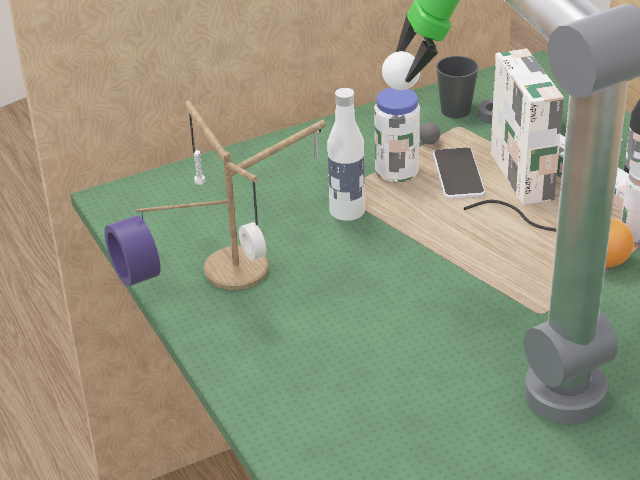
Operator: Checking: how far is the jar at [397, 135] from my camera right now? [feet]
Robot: 7.5 ft
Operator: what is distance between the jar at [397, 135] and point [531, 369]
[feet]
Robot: 1.8 ft
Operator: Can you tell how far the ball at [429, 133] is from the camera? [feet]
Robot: 8.0 ft
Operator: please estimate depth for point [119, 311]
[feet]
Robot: 9.0 ft
